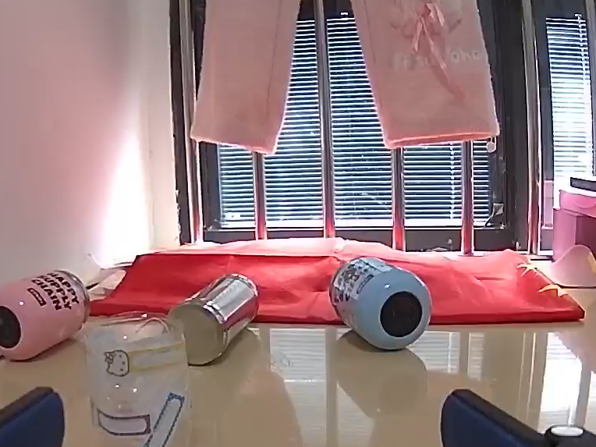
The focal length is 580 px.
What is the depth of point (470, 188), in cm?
101.8
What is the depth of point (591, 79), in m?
0.925
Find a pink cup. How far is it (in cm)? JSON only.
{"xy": [29, 314], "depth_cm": 56.6}
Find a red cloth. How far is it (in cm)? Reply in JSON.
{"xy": [484, 286], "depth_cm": 78.5}
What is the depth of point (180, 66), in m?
1.151
